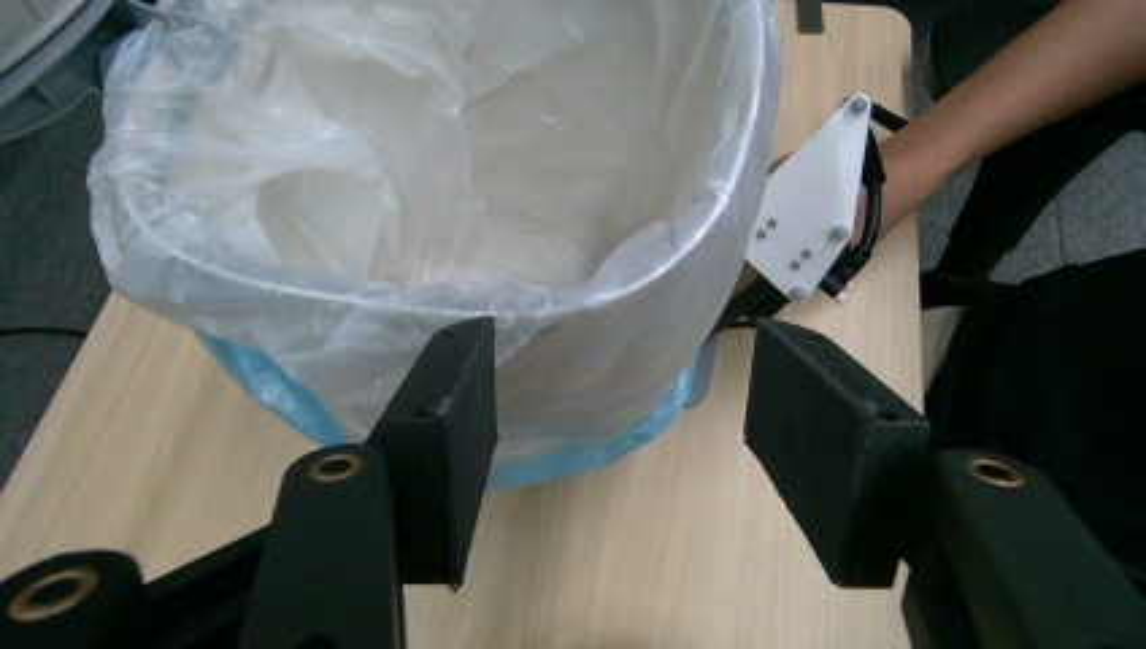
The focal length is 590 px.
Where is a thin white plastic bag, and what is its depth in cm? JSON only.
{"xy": [393, 169], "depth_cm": 31.8}
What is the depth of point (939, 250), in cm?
112.7
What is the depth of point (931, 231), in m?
1.153
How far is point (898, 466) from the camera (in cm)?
7.2
